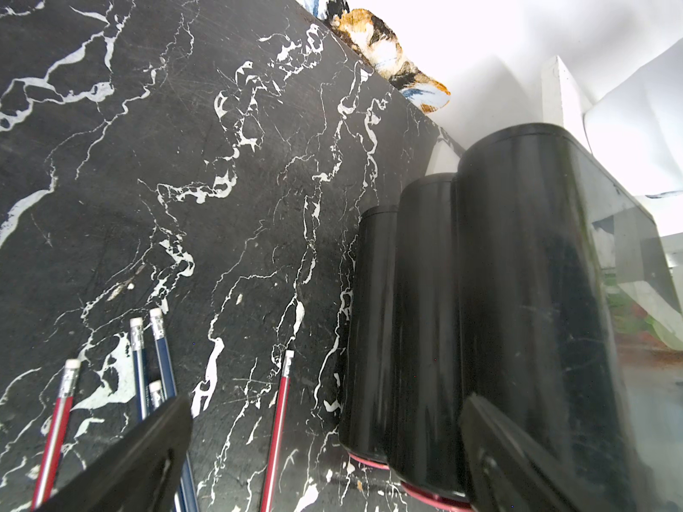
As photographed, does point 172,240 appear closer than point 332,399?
Yes

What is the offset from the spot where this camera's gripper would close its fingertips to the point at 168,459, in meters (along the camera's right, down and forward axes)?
(-0.045, 0.006, -0.015)

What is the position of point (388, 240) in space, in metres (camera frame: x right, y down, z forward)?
(0.039, -0.012, 0.248)

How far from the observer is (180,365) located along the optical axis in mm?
195

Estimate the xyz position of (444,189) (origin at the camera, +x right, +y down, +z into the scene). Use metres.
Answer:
(0.074, -0.046, 0.213)

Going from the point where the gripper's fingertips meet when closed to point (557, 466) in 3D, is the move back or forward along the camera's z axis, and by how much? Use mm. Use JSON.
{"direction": "back", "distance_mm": 26}

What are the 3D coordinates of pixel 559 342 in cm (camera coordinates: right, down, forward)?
(9.7, 3.6, 13.3)

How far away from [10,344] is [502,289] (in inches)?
10.66

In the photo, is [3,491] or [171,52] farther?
[171,52]

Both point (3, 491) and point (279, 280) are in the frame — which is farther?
point (279, 280)

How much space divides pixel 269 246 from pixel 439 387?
167 mm

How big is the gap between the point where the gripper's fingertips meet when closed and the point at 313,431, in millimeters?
166

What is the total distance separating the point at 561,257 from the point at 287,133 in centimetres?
25.0

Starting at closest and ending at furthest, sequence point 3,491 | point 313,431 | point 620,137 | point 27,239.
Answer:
point 3,491, point 27,239, point 313,431, point 620,137

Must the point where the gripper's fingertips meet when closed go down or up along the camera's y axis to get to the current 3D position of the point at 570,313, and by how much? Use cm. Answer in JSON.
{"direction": "up", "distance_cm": 2.5}

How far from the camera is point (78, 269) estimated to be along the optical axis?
176 millimetres

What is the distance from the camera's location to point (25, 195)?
169 mm

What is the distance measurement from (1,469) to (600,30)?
2.060 feet

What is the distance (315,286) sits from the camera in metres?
0.27

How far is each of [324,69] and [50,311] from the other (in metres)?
0.34

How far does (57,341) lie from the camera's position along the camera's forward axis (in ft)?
0.54

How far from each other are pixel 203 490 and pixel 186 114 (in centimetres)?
26.7

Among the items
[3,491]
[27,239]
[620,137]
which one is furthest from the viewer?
[620,137]

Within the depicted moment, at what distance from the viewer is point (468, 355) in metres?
0.16

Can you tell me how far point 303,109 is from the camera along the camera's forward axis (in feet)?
1.02

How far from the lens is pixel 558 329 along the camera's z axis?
135mm

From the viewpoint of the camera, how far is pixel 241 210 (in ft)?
0.81
